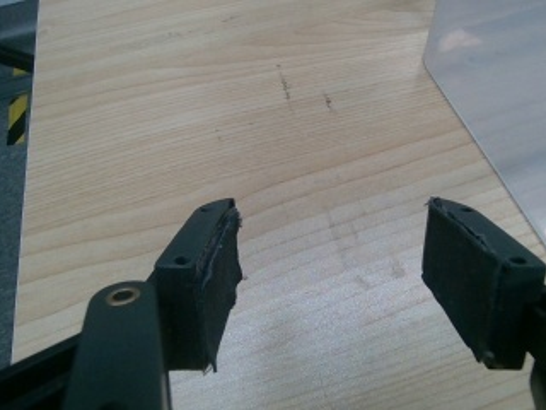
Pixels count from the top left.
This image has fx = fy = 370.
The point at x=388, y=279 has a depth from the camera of 15.6 cm.
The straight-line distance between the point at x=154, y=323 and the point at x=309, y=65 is 19.5 cm.
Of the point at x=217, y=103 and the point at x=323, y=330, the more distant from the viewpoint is the point at x=217, y=103.
